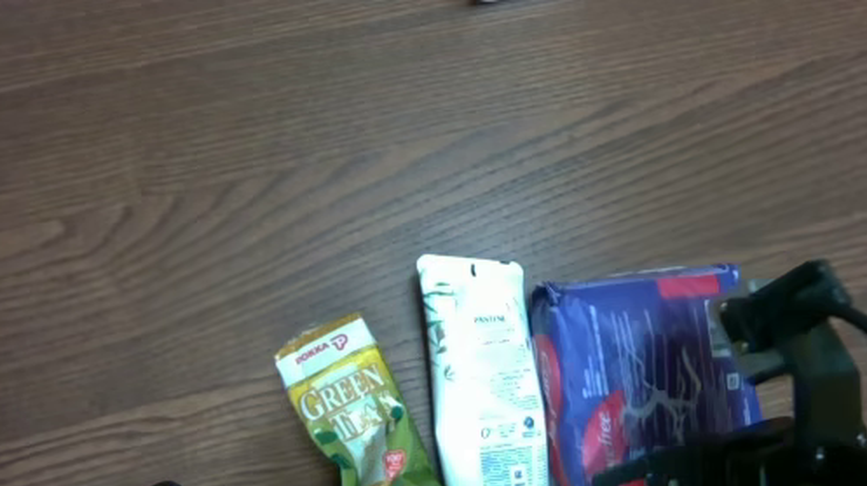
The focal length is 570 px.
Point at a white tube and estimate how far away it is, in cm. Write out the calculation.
Position in the image: (485, 418)
Edges: (437, 445), (544, 434)
Size in the image = sqrt((544 - 437)^2 + (445 - 434)^2) = 108 px
Physical size: about 6.0 cm
Depth = focal length * physical size / size in the image = 570 * 6.0 / 108 = 31.7 cm
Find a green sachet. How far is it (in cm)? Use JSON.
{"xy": [363, 443], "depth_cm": 29.6}
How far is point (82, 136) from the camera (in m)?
0.345
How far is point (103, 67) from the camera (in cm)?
35.2
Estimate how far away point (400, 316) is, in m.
0.354
